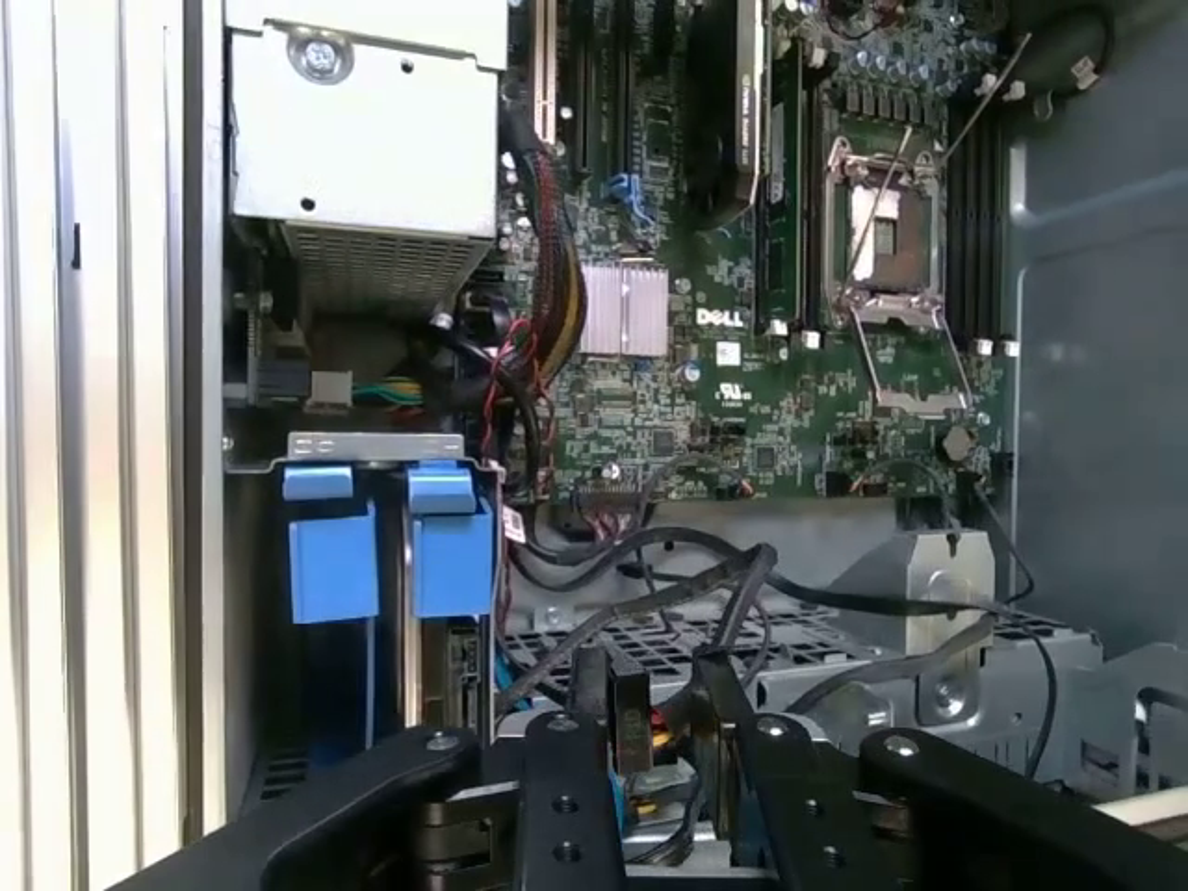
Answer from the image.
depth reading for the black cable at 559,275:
27.2 cm
